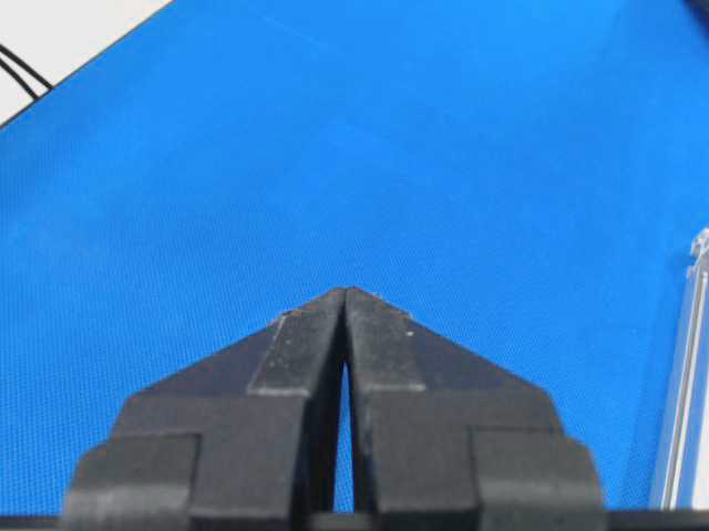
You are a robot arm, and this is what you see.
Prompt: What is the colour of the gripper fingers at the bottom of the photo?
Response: Black or dark grey

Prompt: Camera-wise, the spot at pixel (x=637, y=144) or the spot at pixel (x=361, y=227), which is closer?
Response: the spot at pixel (x=361, y=227)

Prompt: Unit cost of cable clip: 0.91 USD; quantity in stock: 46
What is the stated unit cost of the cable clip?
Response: The stated unit cost of the cable clip is 0.91 USD.

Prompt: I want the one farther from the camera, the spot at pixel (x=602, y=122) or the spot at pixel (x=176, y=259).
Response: the spot at pixel (x=602, y=122)

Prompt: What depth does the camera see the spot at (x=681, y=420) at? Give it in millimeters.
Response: about 259 mm

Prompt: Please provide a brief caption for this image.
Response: Robot gripper above a textured surface

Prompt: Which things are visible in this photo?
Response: The photo shows a two-fingered gripper, a textured cloth-like surface, a clear and silvery elongated object at the right edge, and thin dark cords in the upper left corner.

